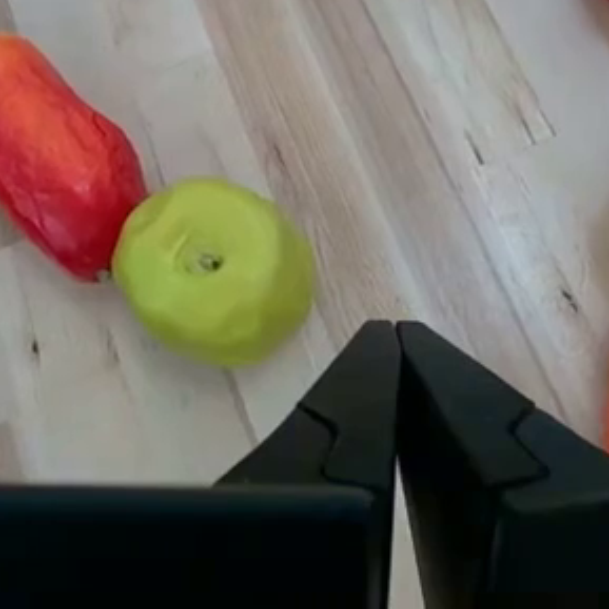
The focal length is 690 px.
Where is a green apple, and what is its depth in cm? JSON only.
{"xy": [213, 260], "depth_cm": 24.0}
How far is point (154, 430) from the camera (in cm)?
28.6
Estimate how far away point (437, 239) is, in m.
0.304
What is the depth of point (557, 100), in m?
0.319
